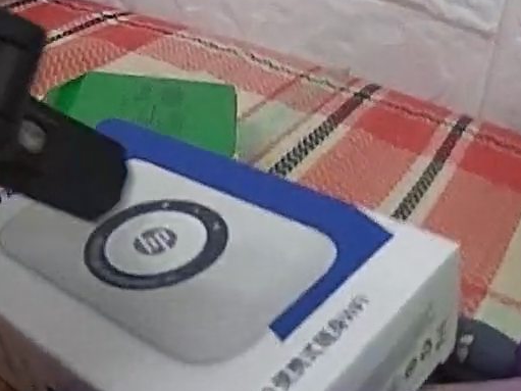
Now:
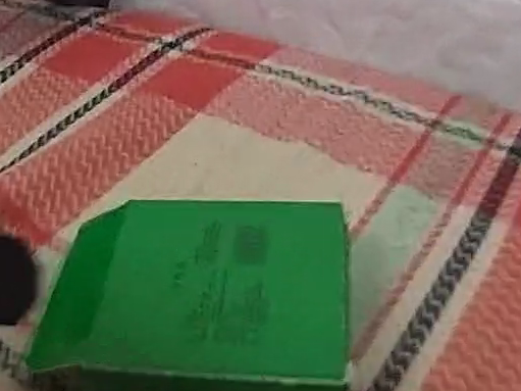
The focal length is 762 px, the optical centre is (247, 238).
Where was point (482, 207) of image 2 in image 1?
[333, 117]
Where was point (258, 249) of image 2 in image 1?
[177, 99]
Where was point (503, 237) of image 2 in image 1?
[345, 132]
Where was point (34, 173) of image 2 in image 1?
hidden
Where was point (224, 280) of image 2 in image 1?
[154, 109]
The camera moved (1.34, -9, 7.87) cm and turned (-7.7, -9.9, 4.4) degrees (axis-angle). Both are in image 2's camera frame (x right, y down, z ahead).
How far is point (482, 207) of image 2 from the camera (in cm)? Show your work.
Match in image 1: (333, 117)
Lens distortion: too large to triangulate
Depth ≈ 22.8 cm
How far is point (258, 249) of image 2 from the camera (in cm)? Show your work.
Match in image 1: (177, 99)
Lens distortion: small
Without the rotation = (177, 99) rotated by (7.7, 9.9, -4.4) degrees = (294, -9)
Disparity in y = -9 - 249 = -258 px
Pixels from centre = -9 - 238 = -247 px
Depth = (focal length * move down - pixels from centre * move ahead) / disparity = (762 * (-9) - (-247) * 7.87) / (-258) = (-6858 - (-1943.89)) / (-258) = -4914.11 / (-258) = 19.0 cm
